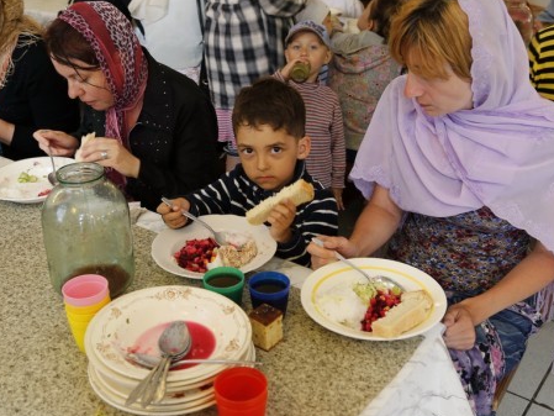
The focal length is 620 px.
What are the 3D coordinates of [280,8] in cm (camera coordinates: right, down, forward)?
(2, -99, 306)

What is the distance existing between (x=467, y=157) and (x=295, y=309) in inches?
26.9

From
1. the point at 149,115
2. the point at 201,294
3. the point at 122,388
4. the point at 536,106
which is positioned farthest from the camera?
the point at 149,115

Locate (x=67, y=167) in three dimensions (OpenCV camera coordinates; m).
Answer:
(-0.43, -0.08, 1.26)

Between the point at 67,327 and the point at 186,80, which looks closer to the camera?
the point at 67,327

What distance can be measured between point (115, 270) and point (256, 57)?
2.10m

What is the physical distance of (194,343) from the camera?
1089mm

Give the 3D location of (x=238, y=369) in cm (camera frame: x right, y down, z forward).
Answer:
(-6, 26, 98)

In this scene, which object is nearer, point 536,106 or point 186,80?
point 536,106

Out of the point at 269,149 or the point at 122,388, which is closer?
the point at 122,388

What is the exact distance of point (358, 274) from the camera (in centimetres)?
140

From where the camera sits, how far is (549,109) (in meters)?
1.59

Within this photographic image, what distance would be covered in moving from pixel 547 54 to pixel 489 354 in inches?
46.3

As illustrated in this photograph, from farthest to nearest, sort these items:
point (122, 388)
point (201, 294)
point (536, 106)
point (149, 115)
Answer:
point (149, 115) > point (536, 106) > point (201, 294) > point (122, 388)

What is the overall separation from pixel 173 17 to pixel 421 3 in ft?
7.17

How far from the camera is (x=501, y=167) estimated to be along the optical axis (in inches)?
63.2

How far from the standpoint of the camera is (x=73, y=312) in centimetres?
112

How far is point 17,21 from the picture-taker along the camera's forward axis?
2.53m

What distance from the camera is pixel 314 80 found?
3126 mm

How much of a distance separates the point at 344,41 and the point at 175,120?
1469mm

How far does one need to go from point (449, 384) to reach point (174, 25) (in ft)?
9.02

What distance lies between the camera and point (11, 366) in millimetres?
1122

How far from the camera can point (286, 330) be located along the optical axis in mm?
1219
